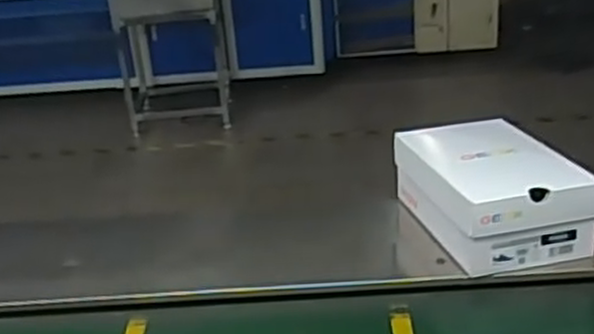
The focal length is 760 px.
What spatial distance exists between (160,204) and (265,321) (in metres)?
1.721

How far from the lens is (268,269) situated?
1078 mm

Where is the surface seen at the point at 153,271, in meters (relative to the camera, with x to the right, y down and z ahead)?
(-0.209, 0.152, 1.094)

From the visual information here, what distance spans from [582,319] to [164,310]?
1.929 feet

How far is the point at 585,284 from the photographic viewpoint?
3.475ft

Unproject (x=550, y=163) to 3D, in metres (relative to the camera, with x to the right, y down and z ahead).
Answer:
(0.352, -0.005, 1.054)

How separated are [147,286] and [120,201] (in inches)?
67.28

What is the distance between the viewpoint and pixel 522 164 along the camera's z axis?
1.055 m

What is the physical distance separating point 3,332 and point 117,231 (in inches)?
10.25

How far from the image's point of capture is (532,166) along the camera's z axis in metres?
1.043

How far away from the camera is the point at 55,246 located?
1.184 m

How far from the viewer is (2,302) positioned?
42.13 inches

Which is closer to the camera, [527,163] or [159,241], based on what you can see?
[527,163]

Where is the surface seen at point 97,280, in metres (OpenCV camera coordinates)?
(-0.289, 0.165, 1.089)

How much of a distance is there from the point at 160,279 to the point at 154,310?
6.1cm

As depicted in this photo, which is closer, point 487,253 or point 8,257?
point 487,253

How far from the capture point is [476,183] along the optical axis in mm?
1021

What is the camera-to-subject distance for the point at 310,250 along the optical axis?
1.117 m

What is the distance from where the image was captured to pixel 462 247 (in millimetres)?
1011

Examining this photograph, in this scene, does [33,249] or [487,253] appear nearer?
[487,253]

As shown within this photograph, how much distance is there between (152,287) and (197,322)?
10.8 centimetres
